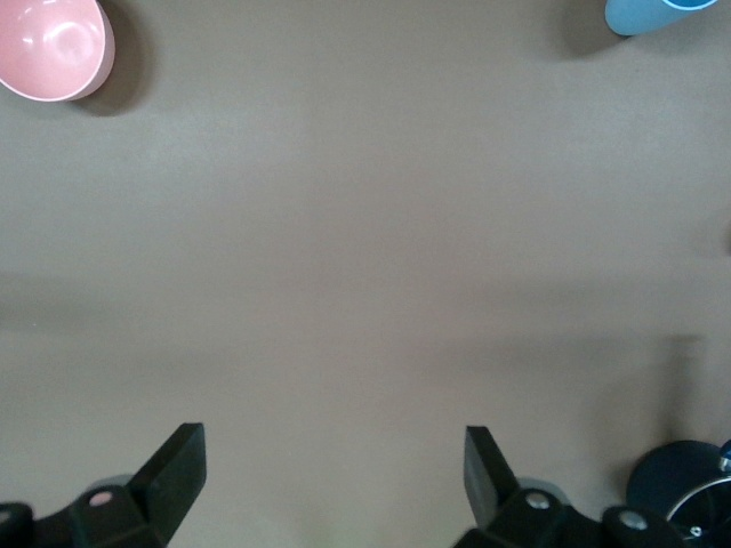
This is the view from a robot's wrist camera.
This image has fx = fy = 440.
[request] the depth at the spot at pixel [55, 356]?
[reply] 22.9 inches
[request] What's farther from the viewpoint: the spot at pixel [705, 490] or the spot at pixel [580, 528]?
[reply] the spot at pixel [705, 490]
[request] The spot at pixel [360, 224] — depth?
[reply] 21.2 inches
[request] What's the distance from my viewpoint to the spot at pixel [246, 172]?
[reply] 20.8 inches
[request] how far the spot at pixel [705, 490] from the spot at pixel [255, 204]
[reply] 25.7 inches
[request] The spot at pixel [255, 204] — depth?
[reply] 21.1 inches
[request] How far is the spot at pixel [465, 417] from me, looking through this camera?
[reply] 23.1 inches
[request] Distance from the spot at pixel [246, 172] to the spot at pixel [360, 224]?
[reply] 5.9 inches
